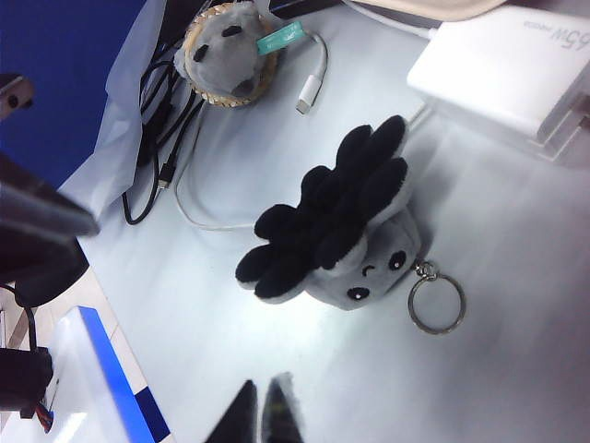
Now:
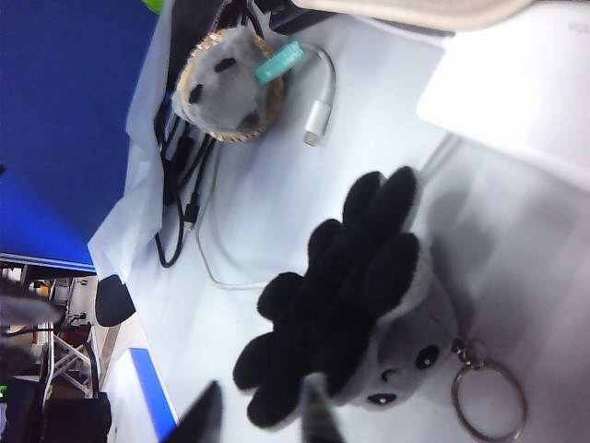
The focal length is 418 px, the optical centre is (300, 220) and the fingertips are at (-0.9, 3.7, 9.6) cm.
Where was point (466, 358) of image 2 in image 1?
[423, 272]
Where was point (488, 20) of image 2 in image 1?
[468, 14]
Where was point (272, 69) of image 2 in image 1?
[272, 42]
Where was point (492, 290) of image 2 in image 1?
[448, 221]
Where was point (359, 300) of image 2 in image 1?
[354, 207]
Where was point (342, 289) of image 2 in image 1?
[337, 206]
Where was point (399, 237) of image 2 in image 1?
[392, 160]
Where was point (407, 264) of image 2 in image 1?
[398, 176]
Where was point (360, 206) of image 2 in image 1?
[353, 149]
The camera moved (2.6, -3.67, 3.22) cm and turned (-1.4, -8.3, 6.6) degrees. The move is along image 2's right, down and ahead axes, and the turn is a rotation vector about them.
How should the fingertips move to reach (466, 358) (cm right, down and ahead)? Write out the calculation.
Match in image 1: (423, 272)
Lens distortion: small
Without the rotation = (423, 272) rotated by (1.4, 8.3, -6.6) degrees = (497, 245)
Parallax in y = 245 - 358 = -113 px
Pixels from centre = 245 - 220 = 25 px
Depth = (focal length * move down - pixels from centre * move ahead) / parallax = (418 * (-3.67) - 25 * 3.22) / (-113) = (-1534.06 - 80.5) / (-113) = -1614.56 / (-113) = 14.3 cm
Right of the camera = (x - centre x) * depth / focal length = (466 - 300) * 14.3 / 418 = 5.7 cm
Down from the camera = (y - centre y) * depth / focal length = (358 - 220) * 14.3 / 418 = 4.7 cm
Offset = (right, down, depth) - fingertips = (5.7, 4.7, 14.3) - (-0.9, 3.7, 9.6) = (6.6, 1.0, 4.7) cm
Would the fingertips close on that exact spot? no
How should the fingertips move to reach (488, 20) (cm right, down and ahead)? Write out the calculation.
Match in image 1: (468, 14)
Lens distortion: small
Without the rotation = (468, 14) rotated by (1.4, 8.3, -6.6) degrees = (518, -37)
Parallax in y = -37 - 20 = -57 px
Pixels from centre = -37 - 220 = -257 px
Depth = (focal length * move down - pixels from centre * move ahead) / parallax = (418 * (-3.67) - (-257) * 3.22) / (-57) = (-1534.06 - (-827.54)) / (-57) = -706.52 / (-57) = 12.4 cm
Right of the camera = (x - centre x) * depth / focal length = (488 - 300) * 12.4 / 418 = 5.6 cm
Down from the camera = (y - centre y) * depth / focal length = (20 - 220) * 12.4 / 418 = -5.9 cm
Offset = (right, down, depth) - fingertips = (5.6, -5.9, 12.4) - (-0.9, 3.7, 9.6) = (6.5, -9.6, 2.8) cm
Would the fingertips close on that exact spot? no
